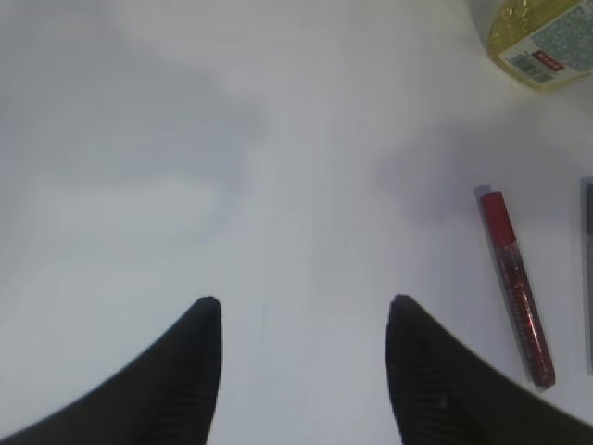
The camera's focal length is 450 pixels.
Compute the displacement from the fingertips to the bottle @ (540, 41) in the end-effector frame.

right 13.1cm, then up 6.7cm, then forward 16.9cm

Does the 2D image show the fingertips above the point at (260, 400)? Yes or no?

yes

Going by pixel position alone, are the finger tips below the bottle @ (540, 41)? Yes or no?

yes

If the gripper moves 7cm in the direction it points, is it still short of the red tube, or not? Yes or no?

yes

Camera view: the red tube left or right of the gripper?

right

